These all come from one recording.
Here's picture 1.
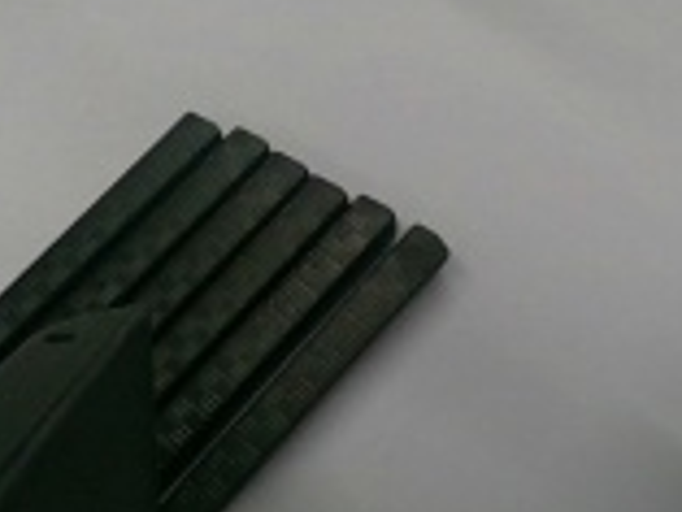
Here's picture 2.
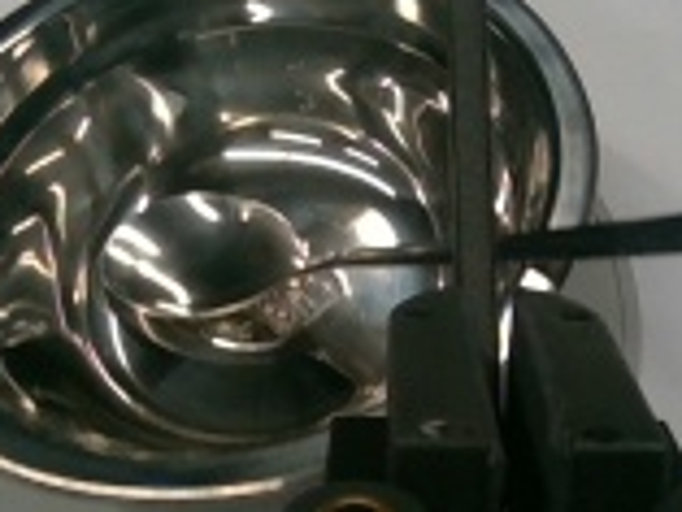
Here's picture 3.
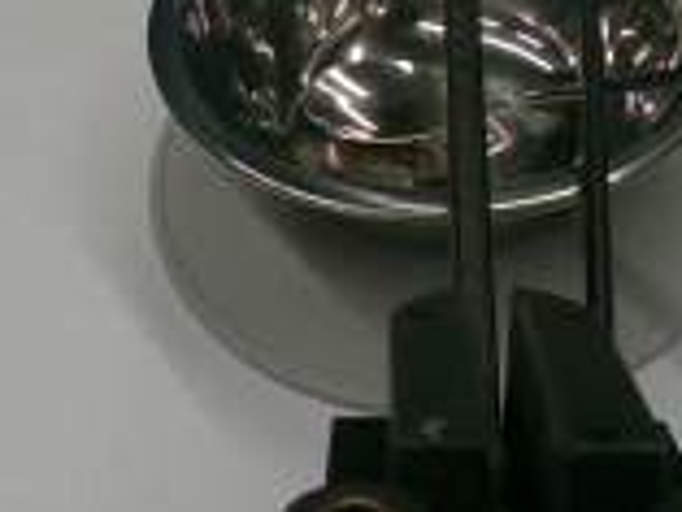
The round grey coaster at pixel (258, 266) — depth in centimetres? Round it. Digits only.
24
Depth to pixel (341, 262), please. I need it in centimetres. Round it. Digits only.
24
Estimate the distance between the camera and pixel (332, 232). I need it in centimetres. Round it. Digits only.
24
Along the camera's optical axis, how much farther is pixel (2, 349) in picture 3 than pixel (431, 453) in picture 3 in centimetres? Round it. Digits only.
16
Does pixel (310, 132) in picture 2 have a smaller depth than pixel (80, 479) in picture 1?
no
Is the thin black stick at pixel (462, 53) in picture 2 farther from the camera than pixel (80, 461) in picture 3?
no
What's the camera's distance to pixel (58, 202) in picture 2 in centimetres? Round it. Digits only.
21
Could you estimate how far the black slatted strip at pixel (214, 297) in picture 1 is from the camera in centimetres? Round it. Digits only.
12
